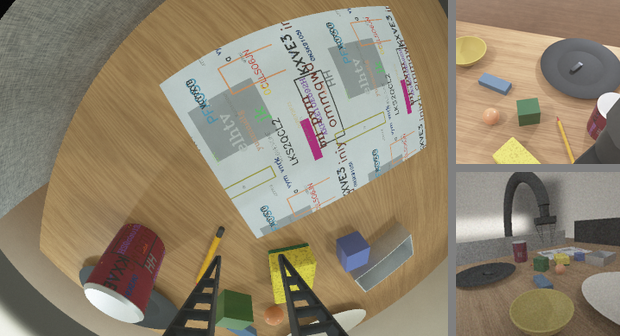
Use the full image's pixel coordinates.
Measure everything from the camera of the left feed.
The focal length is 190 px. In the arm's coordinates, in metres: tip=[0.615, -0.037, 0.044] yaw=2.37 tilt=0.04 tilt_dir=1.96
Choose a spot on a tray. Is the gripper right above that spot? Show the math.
Tray: at (382, 252)
Spot straight below the gripper: (244, 203)
Gap right in the picture ≈ 0.222 m
Gap up in the picture ≈ -0.090 m
Picture right, in the arm's axes = (cos(yaw), sin(yaw)) = (cos(2.37), sin(2.37)) = (-0.717, 0.697)
Picture up, in the arm's axes = (-sin(yaw), cos(yaw)) = (-0.697, -0.717)
Move = gap right × picture right + gap up × picture up = 0.222 × (-0.717, 0.697) + (-0.090) × (-0.697, -0.717) = (-0.096, 0.219) m
Goal = tip + move = (0.615, -0.037) + (-0.096, 0.219) = (0.519, 0.182) m
Length of the move = √((-0.096)² + 0.219²) = 0.239 m
Lined up (within 0.02 m)? 0.239 ≥ 0.02, so no
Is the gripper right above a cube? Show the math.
Cube: at (352, 251)
Spot straight below the gripper: (244, 203)
Gap right in the picture ≈ 0.145 m
Gap up in the picture ≈ -0.065 m
Picture right, in the arm's axes = (cos(yaw), sin(yaw)) = (cos(2.37), sin(2.37)) = (-0.717, 0.697)
Picture up, in the arm's axes = (-sin(yaw), cos(yaw)) = (-0.697, -0.717)
Move = gap right × picture right + gap up × picture up = 0.145 × (-0.717, 0.697) + (-0.065) × (-0.697, -0.717) = (-0.059, 0.148) m
Goal = tip + move = (0.615, -0.037) + (-0.059, 0.148) = (0.556, 0.111) m
Length of the move = √((-0.059)² + 0.148²) = 0.159 m
Lined up (within 0.02 m)? 0.159 ≥ 0.02, so no
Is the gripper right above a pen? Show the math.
Pen: at (211, 252)
Spot straight below the gripper: (244, 203)
Gap right in the picture ≈ -0.045 m
Gap up in the picture ≈ -0.069 m
Picture right, in the arm's axes = (cos(yaw), sin(yaw)) = (cos(2.37), sin(2.37)) = (-0.717, 0.697)
Picture up, in the arm's axes = (-sin(yaw), cos(yaw)) = (-0.697, -0.717)
Move = gap right × picture right + gap up × picture up = -0.045 × (-0.717, 0.697) + (-0.069) × (-0.697, -0.717) = (0.080, 0.018) m
Goal = tip + move = (0.615, -0.037) + (0.080, 0.018) = (0.695, -0.019) m
Length of the move = √(0.080² + 0.018²) = 0.082 m
Lined up (within 0.02 m)? 0.082 ≥ 0.02, so no
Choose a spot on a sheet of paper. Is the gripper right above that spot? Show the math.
Sheet of paper: at (302, 112)
Spot straight below the gripper: (244, 203)
Gap right in the picture ≈ 0.059 m
Gap up in the picture ≈ 0.101 m
Picture right, in the arm's axes = (cos(yaw), sin(yaw)) = (cos(2.37), sin(2.37)) = (-0.717, 0.697)
Picture up, in the arm's axes = (-sin(yaw), cos(yaw)) = (-0.697, -0.717)
Move = gap right × picture right + gap up × picture up = 0.059 × (-0.717, 0.697) + 0.101 × (-0.697, -0.717) = (-0.113, -0.031) m
Goal = tip + move = (0.615, -0.037) + (-0.113, -0.031) = (0.502, -0.068) m
Length of the move = √((-0.113)² + (-0.031)²) = 0.117 m
Lined up (within 0.02 m)? 0.117 ≥ 0.02, so no
